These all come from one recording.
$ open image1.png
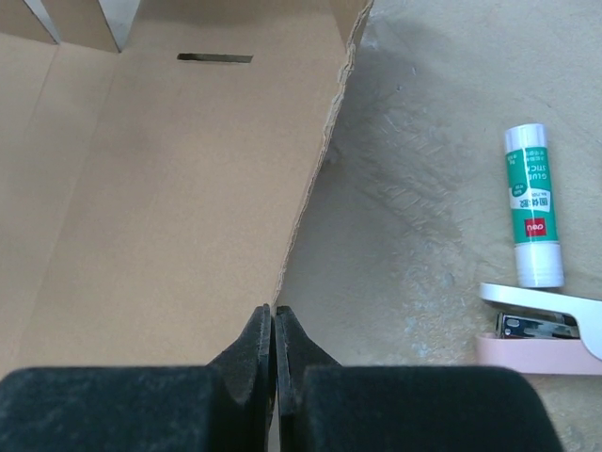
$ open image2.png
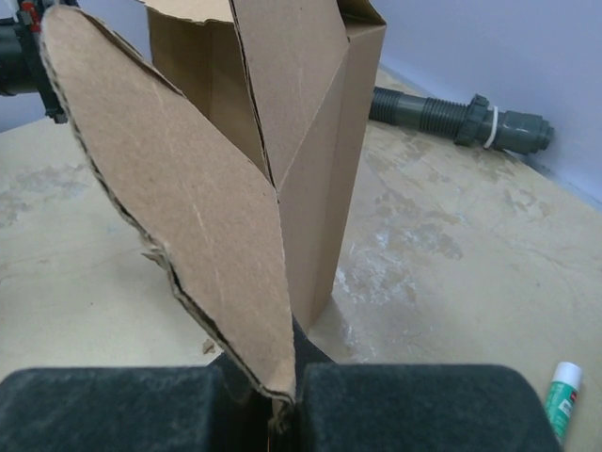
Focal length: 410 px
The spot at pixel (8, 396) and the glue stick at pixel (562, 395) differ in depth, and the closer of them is the spot at pixel (8, 396).
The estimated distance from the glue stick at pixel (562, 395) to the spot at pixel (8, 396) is 415 millimetres.
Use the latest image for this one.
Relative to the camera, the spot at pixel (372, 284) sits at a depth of 446 millimetres.
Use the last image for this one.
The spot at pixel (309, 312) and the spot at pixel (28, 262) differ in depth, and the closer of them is the spot at pixel (309, 312).
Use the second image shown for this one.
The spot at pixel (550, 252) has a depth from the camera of 464 millimetres.
